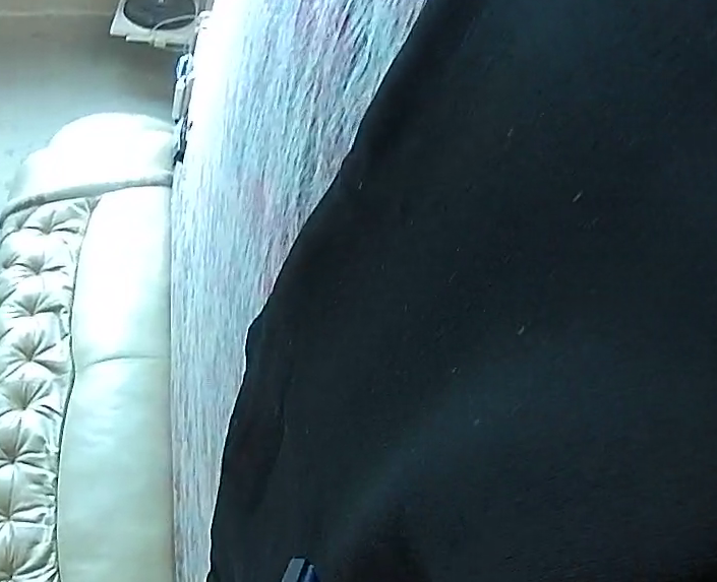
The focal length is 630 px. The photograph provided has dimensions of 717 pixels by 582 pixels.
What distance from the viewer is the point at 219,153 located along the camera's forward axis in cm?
93.6

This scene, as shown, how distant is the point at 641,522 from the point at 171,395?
58.93 inches

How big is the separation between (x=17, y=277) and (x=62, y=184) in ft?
1.138

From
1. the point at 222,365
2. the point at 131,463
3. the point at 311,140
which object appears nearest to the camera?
the point at 311,140

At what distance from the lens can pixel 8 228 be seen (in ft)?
6.097

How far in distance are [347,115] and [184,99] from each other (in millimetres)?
1936

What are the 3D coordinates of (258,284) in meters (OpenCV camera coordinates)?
(-0.079, -0.006, 0.499)

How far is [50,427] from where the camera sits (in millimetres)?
1428

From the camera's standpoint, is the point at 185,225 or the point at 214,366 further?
the point at 185,225

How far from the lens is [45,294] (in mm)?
1676

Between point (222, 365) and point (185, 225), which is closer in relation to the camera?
point (222, 365)

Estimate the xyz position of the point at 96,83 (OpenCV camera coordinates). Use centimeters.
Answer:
(-121.6, -100.9, 266.5)

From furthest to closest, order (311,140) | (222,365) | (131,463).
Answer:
(131,463) > (222,365) > (311,140)

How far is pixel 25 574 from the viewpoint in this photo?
119.5 centimetres

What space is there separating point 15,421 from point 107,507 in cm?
38.4

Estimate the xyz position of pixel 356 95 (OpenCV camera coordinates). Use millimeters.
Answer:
(-2, -97, 301)

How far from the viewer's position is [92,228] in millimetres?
1807

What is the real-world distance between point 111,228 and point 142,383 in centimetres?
55.8

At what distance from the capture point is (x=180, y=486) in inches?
46.80

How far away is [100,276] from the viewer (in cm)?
169.1

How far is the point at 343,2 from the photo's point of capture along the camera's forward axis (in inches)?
13.83

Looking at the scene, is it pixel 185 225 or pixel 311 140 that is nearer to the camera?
pixel 311 140

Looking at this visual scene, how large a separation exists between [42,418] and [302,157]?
53.36 inches
